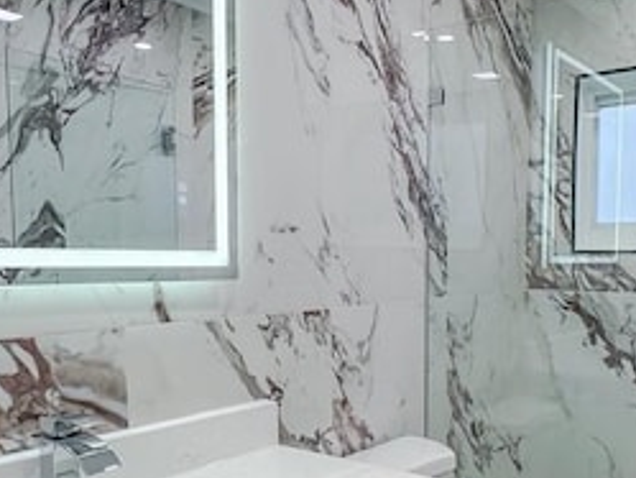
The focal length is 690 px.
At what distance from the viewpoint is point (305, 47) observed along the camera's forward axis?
5.50 feet

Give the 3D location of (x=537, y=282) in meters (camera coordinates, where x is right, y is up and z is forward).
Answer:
(0.74, -0.15, 2.24)

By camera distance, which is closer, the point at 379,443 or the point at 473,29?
the point at 379,443

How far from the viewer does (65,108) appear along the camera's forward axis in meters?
1.27

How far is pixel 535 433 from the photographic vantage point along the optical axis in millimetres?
2149

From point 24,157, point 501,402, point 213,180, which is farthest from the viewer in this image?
point 501,402

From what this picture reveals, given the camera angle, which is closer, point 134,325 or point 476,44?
point 134,325

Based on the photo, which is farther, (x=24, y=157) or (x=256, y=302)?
(x=256, y=302)

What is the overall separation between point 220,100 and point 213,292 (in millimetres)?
391

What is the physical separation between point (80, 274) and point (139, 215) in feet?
0.56

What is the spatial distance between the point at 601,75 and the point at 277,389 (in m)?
1.43

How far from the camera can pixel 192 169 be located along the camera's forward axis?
143 centimetres

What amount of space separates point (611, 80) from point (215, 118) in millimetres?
1311

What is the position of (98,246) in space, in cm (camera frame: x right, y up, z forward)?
(-38, -2, 128)

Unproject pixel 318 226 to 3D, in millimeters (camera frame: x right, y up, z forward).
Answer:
(8, 24, 1680)

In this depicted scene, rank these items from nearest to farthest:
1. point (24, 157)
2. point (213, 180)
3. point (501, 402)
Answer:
point (24, 157) < point (213, 180) < point (501, 402)

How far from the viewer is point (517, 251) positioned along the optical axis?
2293 millimetres

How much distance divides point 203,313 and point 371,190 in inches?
25.2

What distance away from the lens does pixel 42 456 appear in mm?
1101

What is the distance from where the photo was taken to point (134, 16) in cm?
139

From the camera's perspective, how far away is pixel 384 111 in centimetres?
191

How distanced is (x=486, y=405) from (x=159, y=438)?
1.24m

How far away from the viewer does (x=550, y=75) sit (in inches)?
90.2
